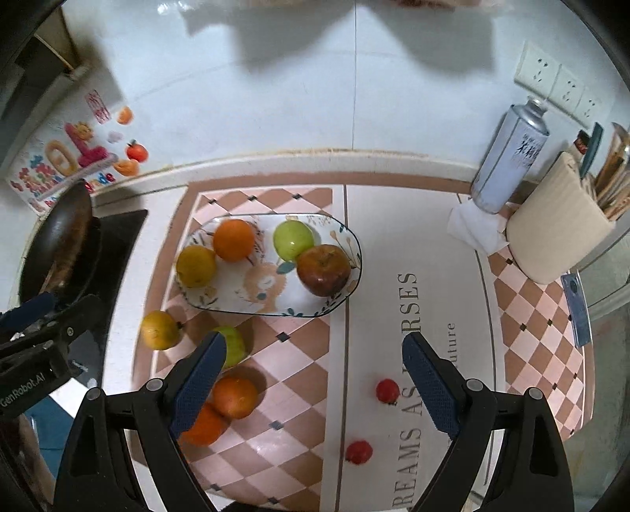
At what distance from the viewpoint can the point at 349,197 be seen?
0.40 m

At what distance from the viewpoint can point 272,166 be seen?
425mm

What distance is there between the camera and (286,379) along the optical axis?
0.28 meters

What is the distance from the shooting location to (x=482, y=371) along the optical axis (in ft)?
0.85

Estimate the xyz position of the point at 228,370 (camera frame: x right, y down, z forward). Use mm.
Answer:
(-114, 138, 292)

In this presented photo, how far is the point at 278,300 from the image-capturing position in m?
0.32

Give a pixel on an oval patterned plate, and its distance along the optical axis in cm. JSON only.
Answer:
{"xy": [221, 301], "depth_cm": 32.3}

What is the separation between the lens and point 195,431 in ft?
0.71

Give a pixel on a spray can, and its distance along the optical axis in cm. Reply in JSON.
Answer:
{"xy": [508, 157], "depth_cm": 26.5}

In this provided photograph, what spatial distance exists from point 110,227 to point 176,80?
0.38 metres

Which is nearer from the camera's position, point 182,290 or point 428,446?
point 428,446

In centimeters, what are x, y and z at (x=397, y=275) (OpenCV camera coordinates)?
(12.0, 1.1, 33.6)

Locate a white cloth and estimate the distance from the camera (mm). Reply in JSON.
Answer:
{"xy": [472, 228], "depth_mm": 347}

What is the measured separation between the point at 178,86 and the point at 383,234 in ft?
1.36

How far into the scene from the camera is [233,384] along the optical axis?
0.24m

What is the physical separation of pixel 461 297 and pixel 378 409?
0.20 metres

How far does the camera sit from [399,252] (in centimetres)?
35.2

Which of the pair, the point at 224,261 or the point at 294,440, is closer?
the point at 294,440

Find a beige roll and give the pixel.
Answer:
[558,224]

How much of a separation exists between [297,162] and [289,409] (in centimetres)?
39.9

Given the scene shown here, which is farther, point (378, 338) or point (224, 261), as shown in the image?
point (224, 261)
